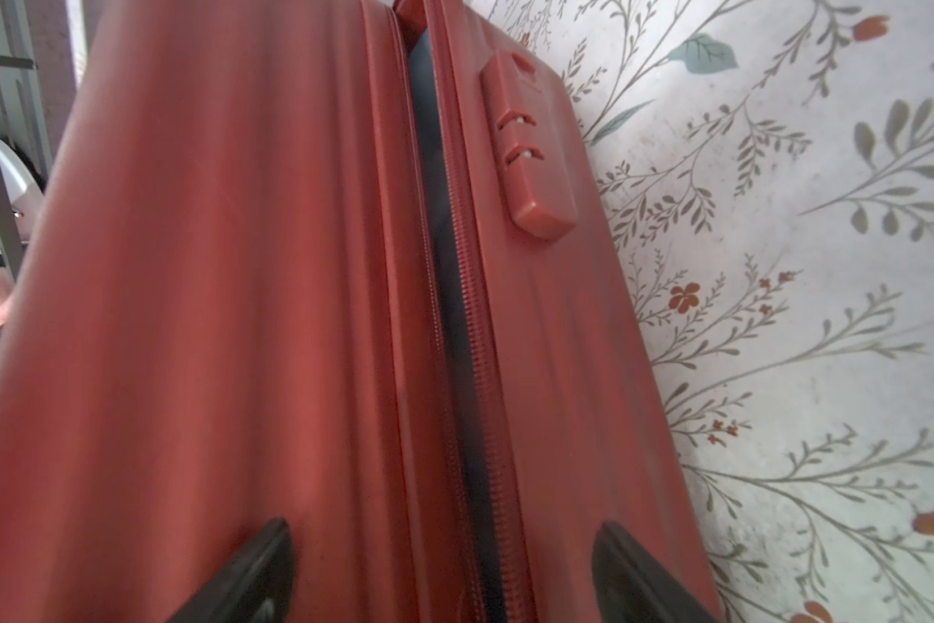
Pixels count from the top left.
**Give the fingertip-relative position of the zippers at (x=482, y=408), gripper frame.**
Shift 1.1 cm to the right, 1.9 cm up and 2.8 cm forward.

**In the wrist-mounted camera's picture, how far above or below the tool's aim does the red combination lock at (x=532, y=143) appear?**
Should be 8.3 cm up.

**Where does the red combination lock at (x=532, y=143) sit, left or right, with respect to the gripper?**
Right, that's it.

